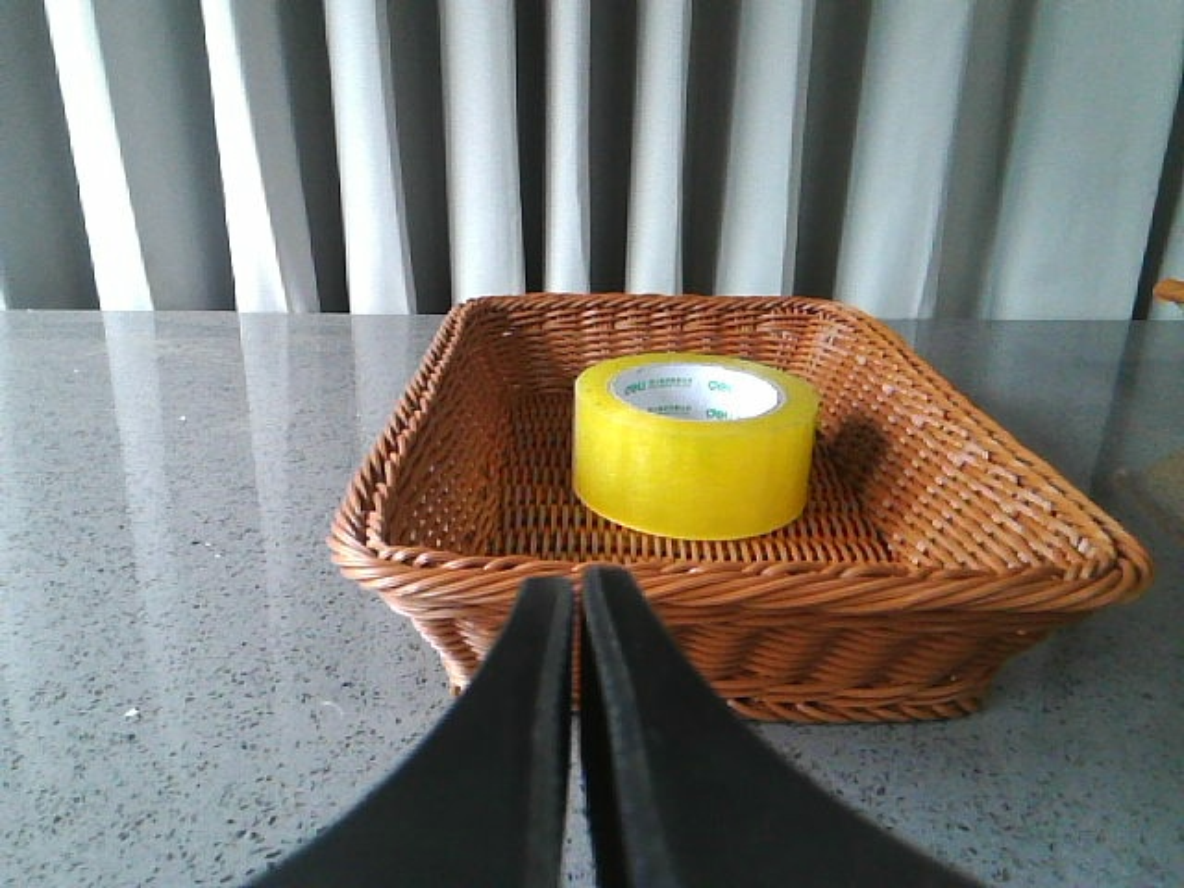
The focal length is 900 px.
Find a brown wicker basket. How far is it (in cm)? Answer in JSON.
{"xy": [740, 602], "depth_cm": 25.0}
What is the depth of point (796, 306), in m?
0.553
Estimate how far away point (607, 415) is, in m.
0.388
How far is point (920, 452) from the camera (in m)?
0.396
